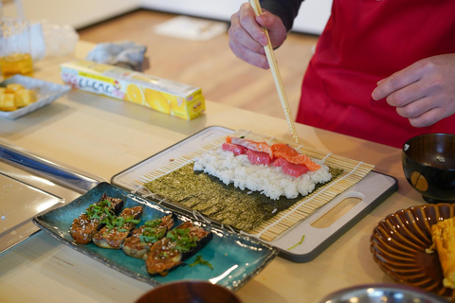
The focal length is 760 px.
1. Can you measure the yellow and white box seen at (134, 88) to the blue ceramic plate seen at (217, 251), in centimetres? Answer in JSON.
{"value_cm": 52.1}
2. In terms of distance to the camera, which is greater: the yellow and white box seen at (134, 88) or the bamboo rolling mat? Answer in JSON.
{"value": "yellow and white box"}
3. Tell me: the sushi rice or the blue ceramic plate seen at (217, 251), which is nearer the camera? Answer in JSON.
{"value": "blue ceramic plate"}
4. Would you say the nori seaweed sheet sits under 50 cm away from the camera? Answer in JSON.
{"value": false}
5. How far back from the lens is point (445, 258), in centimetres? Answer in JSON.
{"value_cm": 86.5}
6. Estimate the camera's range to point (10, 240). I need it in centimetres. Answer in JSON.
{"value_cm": 98.9}
